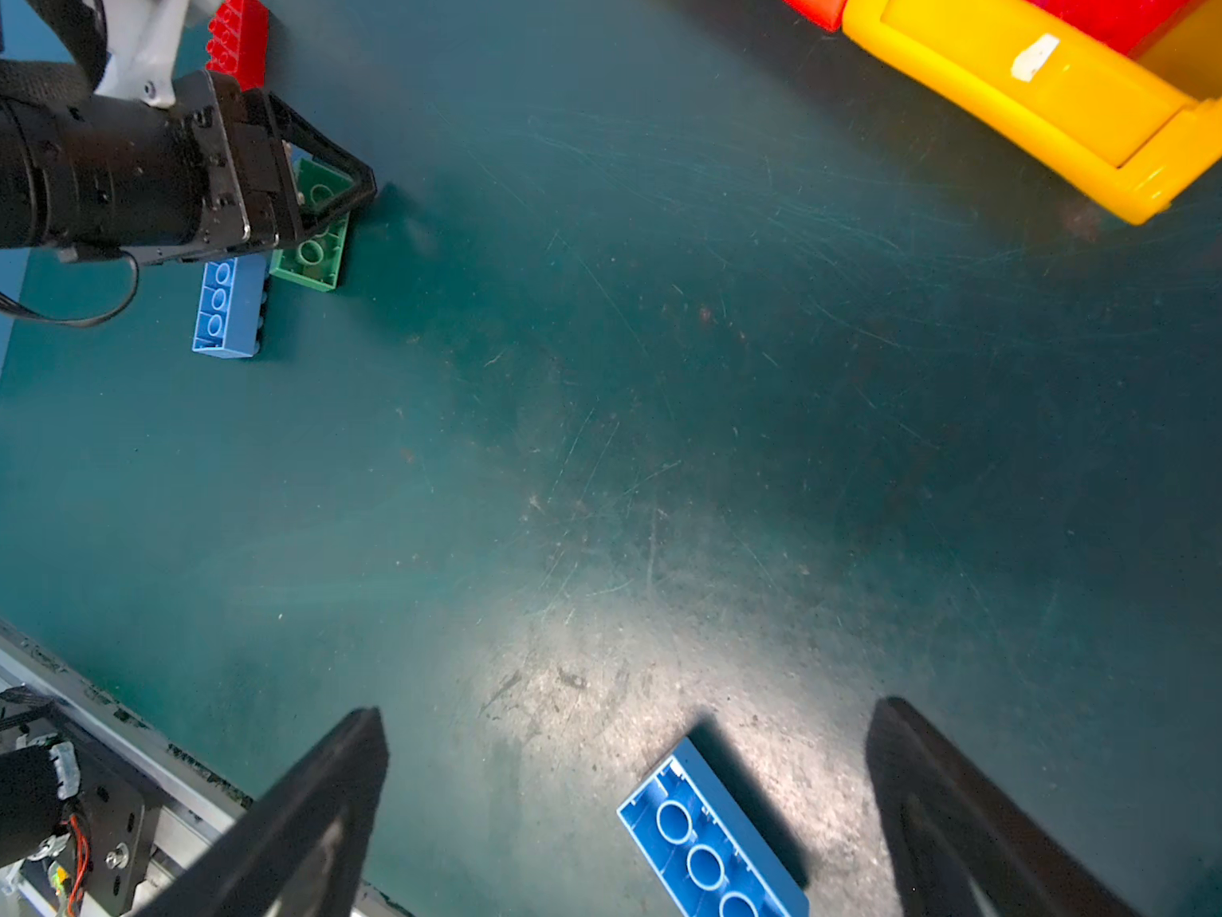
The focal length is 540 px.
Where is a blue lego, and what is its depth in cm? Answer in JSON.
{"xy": [739, 895], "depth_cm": 18.3}
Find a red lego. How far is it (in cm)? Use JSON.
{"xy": [239, 25], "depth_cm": 37.3}
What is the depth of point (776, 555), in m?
0.213
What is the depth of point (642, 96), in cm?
26.3
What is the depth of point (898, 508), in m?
0.199
